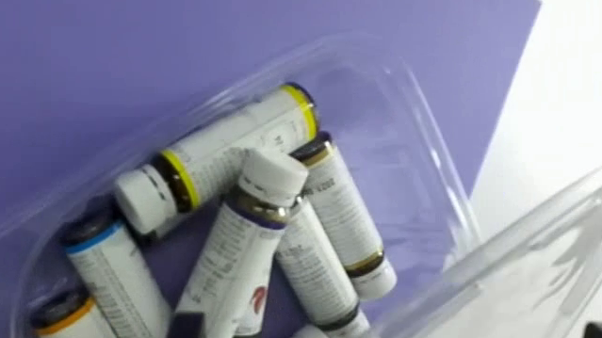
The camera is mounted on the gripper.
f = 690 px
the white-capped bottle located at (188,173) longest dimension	7.9 cm
